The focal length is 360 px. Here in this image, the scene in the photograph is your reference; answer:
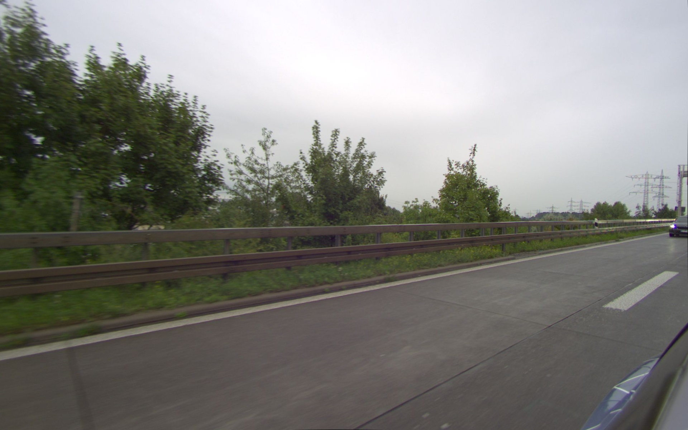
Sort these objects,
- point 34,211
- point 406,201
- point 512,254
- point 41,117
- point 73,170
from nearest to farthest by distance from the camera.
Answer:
point 34,211 < point 41,117 < point 73,170 < point 512,254 < point 406,201

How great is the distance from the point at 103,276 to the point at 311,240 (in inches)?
357

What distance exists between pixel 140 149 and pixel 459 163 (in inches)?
765

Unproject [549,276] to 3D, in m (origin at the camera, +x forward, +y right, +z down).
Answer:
(8.33, 4.93, 1.49)

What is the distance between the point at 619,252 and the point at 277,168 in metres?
15.7

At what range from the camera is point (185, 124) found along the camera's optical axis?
457 inches

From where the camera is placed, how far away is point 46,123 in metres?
9.03

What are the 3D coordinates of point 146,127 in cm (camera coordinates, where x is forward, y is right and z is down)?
(995, -539, -224)

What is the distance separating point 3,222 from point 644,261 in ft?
53.4

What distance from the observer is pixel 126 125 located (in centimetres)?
973

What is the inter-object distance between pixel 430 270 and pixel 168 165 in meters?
7.64

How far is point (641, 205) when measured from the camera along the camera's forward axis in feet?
176

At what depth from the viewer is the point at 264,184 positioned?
17.7 m

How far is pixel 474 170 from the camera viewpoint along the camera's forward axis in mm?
22917

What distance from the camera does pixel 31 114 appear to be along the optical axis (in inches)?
316

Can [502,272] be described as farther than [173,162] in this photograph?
No

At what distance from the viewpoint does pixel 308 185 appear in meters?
15.7

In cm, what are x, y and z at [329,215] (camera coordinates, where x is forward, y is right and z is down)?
(1557, -44, 22)

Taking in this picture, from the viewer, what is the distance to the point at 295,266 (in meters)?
7.51

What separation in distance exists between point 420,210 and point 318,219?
9.73 m

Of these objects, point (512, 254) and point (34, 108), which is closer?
point (34, 108)

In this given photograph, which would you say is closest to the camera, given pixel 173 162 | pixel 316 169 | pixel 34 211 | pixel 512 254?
pixel 34 211

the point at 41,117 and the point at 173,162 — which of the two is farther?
the point at 173,162
